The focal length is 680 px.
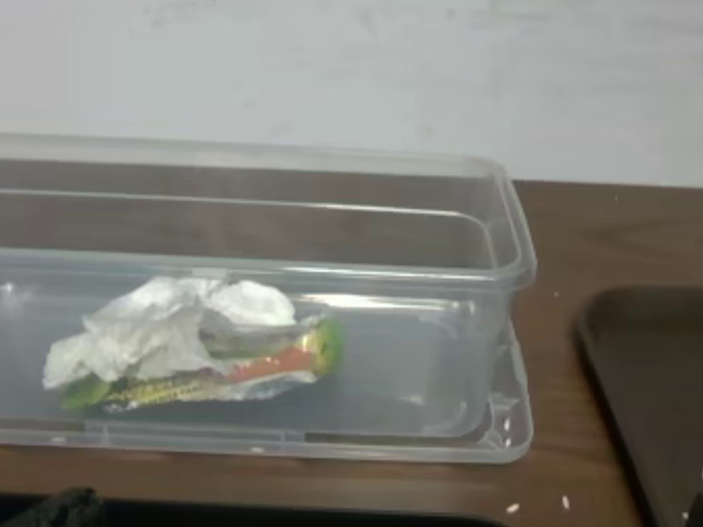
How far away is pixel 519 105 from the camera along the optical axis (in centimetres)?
58.7

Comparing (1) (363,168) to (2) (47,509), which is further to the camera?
(1) (363,168)

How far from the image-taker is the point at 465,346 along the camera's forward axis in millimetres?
294

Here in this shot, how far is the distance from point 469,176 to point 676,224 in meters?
0.263

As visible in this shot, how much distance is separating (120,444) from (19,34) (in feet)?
1.355

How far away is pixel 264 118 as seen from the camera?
1.991 ft

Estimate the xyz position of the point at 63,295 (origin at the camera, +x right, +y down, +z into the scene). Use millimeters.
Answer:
(-124, 14, 302)

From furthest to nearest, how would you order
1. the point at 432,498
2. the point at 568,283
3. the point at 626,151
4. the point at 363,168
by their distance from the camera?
the point at 626,151
the point at 568,283
the point at 363,168
the point at 432,498

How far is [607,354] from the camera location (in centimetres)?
38.6

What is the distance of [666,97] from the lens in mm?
574

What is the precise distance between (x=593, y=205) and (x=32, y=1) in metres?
0.491

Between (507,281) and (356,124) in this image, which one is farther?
(356,124)

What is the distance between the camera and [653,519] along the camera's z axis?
11.13 inches

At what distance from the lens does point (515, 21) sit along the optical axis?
553mm

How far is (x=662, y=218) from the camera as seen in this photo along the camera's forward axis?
0.548 metres

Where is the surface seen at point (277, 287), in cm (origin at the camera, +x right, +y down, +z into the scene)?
(-3.0, 1.0, 28.3)

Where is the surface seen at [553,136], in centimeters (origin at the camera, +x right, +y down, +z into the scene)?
(18.1, -11.3, 59.8)

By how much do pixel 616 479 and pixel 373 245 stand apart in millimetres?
184

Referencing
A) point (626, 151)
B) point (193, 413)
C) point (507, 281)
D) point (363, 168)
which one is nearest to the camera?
point (507, 281)

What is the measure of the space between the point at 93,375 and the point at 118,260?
0.069m

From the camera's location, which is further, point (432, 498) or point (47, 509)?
point (432, 498)

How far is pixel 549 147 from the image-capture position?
0.603 m

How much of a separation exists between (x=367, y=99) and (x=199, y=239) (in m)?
0.241
